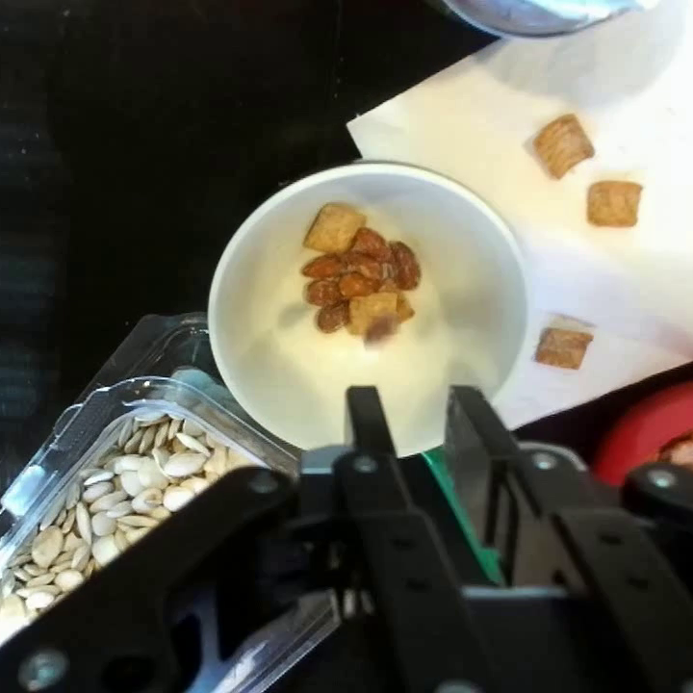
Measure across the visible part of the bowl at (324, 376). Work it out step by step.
Physical span ~ 11.1 cm
Edges: (209, 297), (526, 316)
Span in the image = sqrt((526 - 209)**2 + (316 - 297)**2) = 318 px
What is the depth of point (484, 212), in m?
0.227
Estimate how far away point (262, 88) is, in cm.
27.8
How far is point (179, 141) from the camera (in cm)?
28.9
